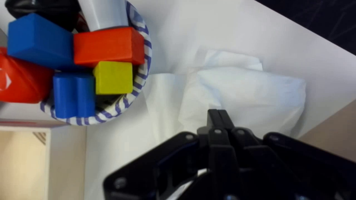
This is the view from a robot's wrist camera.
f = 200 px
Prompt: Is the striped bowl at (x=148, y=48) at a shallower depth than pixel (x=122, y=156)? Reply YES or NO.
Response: YES

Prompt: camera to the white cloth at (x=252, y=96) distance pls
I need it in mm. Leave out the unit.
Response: 209

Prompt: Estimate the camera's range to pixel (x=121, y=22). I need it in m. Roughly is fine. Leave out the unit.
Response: 0.19

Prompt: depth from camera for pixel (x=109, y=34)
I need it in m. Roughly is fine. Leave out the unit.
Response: 0.18

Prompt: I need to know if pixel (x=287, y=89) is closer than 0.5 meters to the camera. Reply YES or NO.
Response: YES

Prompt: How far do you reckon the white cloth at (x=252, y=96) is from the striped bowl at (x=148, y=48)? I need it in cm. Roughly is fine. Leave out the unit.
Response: 12

